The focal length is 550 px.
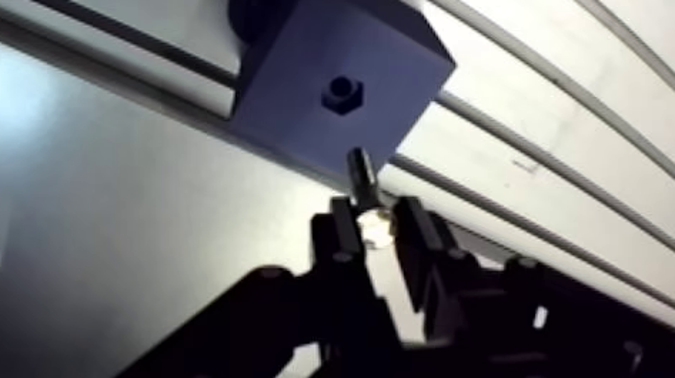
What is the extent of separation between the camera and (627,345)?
4.15 inches

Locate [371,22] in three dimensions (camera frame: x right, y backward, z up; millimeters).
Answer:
(15, -217, 68)

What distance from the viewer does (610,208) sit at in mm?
385

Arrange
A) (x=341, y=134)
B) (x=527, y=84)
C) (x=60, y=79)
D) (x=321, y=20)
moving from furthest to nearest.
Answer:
(x=527, y=84) > (x=60, y=79) > (x=341, y=134) > (x=321, y=20)

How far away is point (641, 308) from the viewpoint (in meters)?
0.468

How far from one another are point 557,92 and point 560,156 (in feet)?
0.162

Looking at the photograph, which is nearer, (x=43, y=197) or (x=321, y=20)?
(x=321, y=20)

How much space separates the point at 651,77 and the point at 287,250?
0.276 metres

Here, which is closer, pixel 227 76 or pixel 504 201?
pixel 227 76

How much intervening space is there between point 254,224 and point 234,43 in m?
0.122

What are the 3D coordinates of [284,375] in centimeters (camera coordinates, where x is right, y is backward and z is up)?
(-4.4, -46.8, -16.7)

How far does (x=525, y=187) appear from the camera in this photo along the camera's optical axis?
0.365 m

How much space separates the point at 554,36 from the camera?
298 millimetres

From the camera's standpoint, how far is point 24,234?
0.345m

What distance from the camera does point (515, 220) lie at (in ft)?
1.275

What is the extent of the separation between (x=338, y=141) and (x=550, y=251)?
0.237 m

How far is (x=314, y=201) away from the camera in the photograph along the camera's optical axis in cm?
34.8

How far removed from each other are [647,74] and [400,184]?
0.185 metres

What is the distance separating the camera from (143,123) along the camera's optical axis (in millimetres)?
301

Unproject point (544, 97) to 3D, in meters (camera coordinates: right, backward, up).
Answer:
(0.131, -0.324, 0.056)

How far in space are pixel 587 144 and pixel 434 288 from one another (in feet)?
0.854

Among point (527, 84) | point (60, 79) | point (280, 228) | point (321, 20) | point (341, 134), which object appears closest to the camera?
point (321, 20)

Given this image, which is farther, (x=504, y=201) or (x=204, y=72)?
(x=504, y=201)
